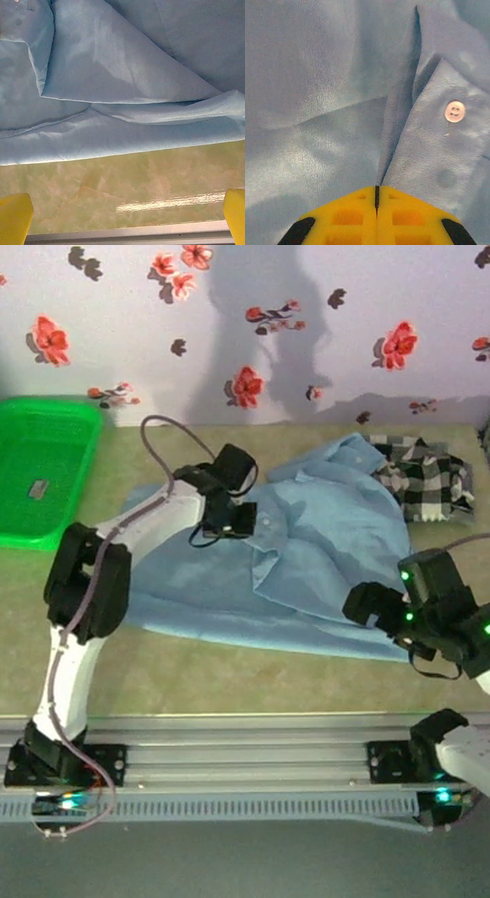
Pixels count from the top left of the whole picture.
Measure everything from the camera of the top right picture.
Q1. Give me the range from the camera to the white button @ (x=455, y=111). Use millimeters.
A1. 134 millimeters

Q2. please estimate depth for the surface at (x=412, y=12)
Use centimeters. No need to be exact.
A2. 14 centimeters

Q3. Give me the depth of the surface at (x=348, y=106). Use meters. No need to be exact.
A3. 0.14 meters

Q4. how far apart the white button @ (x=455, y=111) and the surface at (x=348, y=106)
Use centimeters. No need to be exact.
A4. 7 centimeters

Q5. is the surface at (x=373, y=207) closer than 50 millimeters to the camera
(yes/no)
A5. No

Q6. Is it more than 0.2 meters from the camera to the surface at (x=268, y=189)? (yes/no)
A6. No

